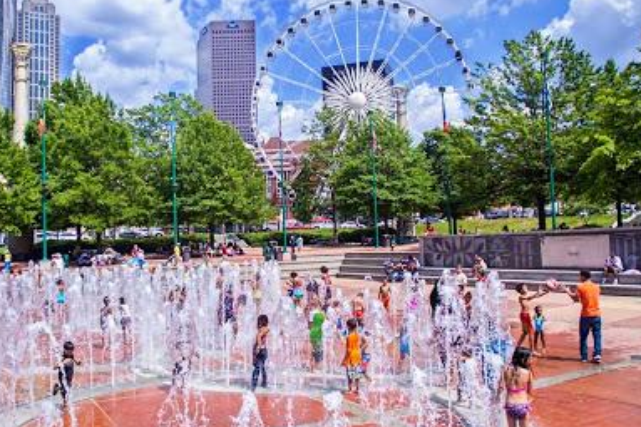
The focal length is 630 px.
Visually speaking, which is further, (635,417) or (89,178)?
(89,178)

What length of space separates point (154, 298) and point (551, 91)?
3010 cm

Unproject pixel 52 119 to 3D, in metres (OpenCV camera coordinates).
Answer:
(-19.54, -6.84, 44.95)

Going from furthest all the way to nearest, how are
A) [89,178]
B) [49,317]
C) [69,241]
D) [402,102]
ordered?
1. [402,102]
2. [69,241]
3. [89,178]
4. [49,317]

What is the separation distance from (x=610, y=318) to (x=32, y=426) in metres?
14.8

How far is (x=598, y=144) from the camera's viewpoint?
33173 mm

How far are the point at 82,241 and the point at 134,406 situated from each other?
42518 mm

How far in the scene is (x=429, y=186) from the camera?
5214 cm

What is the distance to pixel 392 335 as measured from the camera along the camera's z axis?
1570 cm

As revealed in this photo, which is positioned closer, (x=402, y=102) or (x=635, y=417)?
(x=635, y=417)

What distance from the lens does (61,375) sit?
29.6 feet

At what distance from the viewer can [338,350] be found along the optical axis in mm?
14423

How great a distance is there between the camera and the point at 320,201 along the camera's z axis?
208ft

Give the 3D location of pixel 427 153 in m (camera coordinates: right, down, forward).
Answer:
(9.78, -5.54, 58.76)

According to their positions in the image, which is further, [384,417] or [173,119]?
[173,119]

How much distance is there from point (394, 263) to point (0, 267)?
24238 millimetres

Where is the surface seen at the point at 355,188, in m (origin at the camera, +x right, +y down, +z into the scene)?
(2.73, -1.99, 50.15)

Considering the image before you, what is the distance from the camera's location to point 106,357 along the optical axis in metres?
14.0

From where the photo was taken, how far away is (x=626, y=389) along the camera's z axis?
10.2 metres

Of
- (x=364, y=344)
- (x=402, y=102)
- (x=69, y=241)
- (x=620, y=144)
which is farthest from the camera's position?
(x=402, y=102)

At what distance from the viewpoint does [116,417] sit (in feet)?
30.2

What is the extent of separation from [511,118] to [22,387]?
109 ft

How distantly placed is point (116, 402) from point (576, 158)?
31.6 meters
